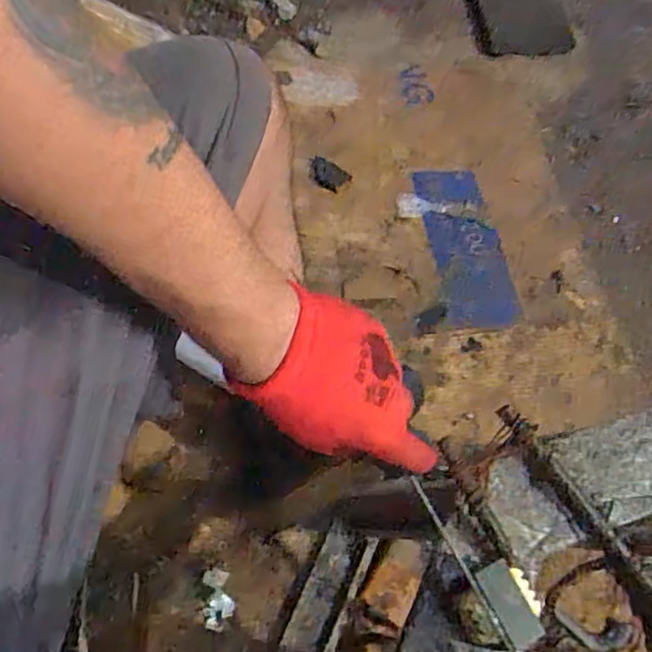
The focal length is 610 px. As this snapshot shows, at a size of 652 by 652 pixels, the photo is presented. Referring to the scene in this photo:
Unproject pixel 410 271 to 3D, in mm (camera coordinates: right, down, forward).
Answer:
(129, -83, 931)

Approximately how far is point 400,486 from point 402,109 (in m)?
0.656

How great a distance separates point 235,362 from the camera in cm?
34.7

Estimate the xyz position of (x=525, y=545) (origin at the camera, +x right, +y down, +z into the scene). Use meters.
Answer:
(0.142, 0.156, 0.436)

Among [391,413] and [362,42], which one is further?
[362,42]

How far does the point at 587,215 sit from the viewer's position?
1.078 meters

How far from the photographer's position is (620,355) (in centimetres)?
93.8

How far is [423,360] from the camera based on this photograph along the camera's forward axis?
0.880 meters

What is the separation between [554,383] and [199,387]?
0.505m

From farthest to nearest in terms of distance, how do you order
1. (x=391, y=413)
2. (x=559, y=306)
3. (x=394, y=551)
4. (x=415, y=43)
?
(x=415, y=43) > (x=559, y=306) > (x=394, y=551) > (x=391, y=413)

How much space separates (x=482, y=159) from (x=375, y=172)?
0.192 meters

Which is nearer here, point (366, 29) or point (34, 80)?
point (34, 80)

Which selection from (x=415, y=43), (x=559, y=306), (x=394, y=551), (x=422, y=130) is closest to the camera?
(x=394, y=551)

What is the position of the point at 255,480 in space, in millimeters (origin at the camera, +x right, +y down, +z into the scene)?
(-89, 194, 769)

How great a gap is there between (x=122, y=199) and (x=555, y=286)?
2.716 ft

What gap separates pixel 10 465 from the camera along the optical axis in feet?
1.019

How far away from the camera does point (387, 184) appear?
1.014 meters

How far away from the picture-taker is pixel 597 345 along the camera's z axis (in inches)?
36.80

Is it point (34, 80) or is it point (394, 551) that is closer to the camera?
point (34, 80)

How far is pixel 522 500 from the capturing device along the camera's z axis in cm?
44.8

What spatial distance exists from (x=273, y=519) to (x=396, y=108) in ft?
2.358

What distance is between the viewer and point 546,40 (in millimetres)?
1167

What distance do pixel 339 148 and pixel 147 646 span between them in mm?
778
